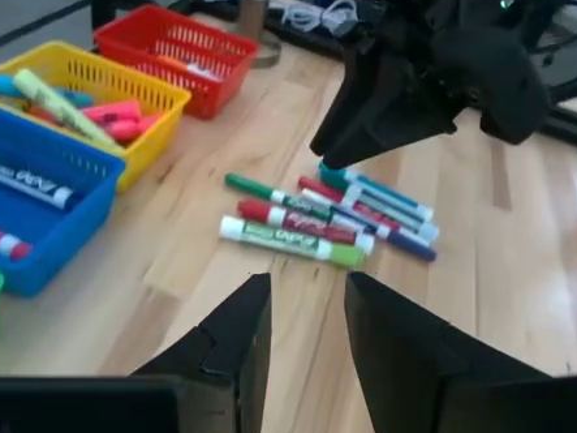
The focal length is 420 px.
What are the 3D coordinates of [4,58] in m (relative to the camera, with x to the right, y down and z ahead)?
(-1.305, -0.727, 1.882)

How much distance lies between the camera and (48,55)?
0.40 metres

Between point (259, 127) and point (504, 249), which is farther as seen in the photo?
point (259, 127)

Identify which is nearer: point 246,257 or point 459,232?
point 246,257

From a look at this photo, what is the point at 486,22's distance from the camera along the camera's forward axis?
0.802 feet

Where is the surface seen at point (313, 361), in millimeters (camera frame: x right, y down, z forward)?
(17, 102, 295)

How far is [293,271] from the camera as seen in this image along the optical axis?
1.137 feet

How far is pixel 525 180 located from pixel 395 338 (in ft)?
1.73

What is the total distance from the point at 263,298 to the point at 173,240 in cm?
26.7

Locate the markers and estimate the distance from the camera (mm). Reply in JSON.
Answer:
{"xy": [323, 223], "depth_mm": 369}

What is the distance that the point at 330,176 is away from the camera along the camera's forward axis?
0.42m

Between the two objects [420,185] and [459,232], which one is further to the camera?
[420,185]

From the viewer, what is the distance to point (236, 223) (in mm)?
346

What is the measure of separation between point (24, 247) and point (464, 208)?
41.2cm

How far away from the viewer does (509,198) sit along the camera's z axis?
0.49 metres

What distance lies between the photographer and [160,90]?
39.3cm

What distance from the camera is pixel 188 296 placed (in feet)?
1.01

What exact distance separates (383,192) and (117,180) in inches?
9.73
